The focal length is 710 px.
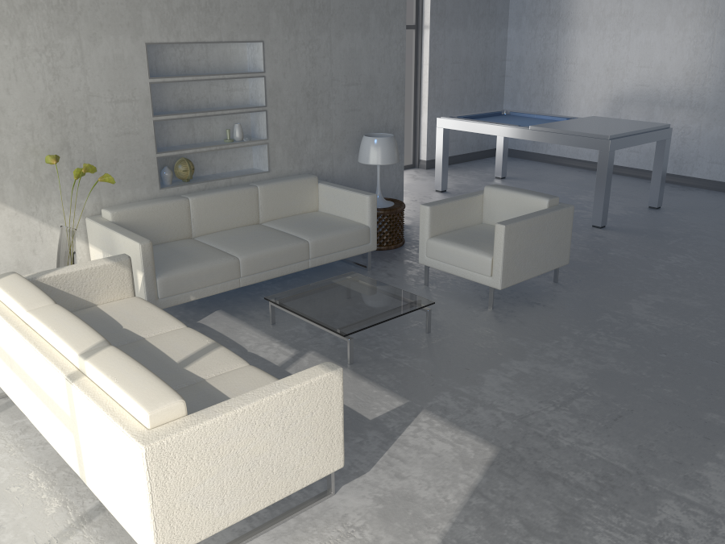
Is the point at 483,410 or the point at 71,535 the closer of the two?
the point at 71,535

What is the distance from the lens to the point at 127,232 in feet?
14.4

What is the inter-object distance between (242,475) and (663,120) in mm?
7487

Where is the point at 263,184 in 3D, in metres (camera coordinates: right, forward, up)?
(-0.75, 5.37, 0.65)

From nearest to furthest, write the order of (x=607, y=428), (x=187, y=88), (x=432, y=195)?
(x=607, y=428)
(x=187, y=88)
(x=432, y=195)

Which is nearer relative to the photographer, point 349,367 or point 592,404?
point 592,404

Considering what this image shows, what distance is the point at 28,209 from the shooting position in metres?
4.51

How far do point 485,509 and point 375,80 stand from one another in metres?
4.24

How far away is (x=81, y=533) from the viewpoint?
269cm

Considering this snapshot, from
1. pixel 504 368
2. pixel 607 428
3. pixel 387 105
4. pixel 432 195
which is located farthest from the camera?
pixel 432 195

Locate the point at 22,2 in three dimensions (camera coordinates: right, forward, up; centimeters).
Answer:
(-198, 420, 157)

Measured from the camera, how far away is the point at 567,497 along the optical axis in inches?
113

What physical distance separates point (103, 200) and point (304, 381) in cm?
285

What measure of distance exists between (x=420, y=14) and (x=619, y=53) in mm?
2438

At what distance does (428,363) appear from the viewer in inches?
158

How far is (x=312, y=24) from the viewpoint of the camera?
558 cm

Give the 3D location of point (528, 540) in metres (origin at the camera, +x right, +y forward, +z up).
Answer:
(0.62, 2.63, -0.99)

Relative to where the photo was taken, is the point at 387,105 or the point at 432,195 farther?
the point at 432,195

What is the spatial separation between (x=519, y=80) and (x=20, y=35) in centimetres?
696

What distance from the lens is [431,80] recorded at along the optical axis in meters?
8.91

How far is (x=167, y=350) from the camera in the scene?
10.8 feet

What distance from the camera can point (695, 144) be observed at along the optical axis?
8108mm

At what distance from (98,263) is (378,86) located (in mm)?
3209
